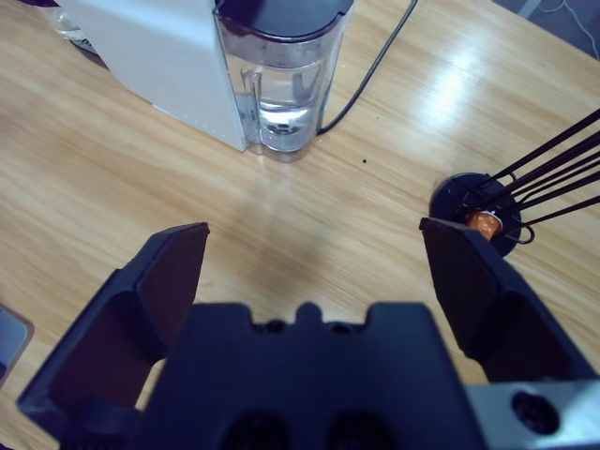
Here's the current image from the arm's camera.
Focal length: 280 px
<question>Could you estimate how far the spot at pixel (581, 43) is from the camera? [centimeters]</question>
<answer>About 145.7 cm.</answer>
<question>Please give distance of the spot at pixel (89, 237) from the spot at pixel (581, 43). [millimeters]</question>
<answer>About 2376 mm.</answer>
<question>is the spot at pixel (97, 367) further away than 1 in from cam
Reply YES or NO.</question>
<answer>YES.</answer>
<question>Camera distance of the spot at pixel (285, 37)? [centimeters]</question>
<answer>About 17.1 cm.</answer>
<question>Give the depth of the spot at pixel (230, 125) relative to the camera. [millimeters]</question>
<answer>About 282 mm.</answer>
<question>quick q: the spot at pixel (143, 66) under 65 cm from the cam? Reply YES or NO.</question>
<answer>YES.</answer>
